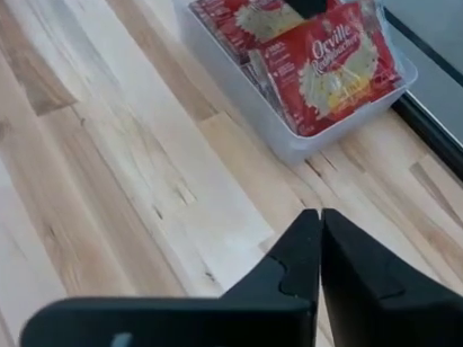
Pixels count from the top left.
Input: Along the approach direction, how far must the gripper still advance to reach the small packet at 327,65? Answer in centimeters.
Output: 32.3
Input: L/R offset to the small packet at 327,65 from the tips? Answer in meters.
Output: right 0.039
